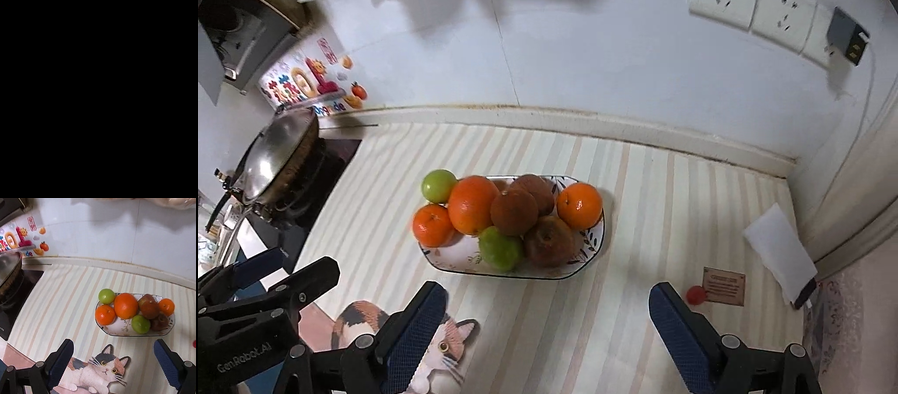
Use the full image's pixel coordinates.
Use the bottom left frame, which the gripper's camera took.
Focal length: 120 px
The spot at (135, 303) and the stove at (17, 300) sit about 53.7 cm from each other.
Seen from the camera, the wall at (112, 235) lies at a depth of 39.9 cm.
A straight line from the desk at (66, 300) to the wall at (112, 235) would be 30.5 cm long.
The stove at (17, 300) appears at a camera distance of 48.1 cm.
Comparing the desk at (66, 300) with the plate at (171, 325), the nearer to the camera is the plate.
